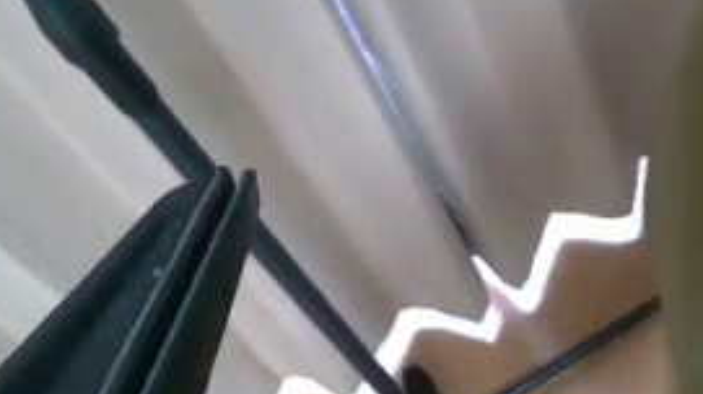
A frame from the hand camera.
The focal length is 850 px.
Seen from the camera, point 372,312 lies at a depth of 114.5 centimeters.
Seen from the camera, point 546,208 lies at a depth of 111.9 centimeters.
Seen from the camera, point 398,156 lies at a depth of 89.3 centimeters.
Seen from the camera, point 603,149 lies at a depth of 108.8 centimeters.
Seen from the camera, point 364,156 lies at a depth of 90.5 centimeters.
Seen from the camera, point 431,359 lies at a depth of 118.6 centimeters.
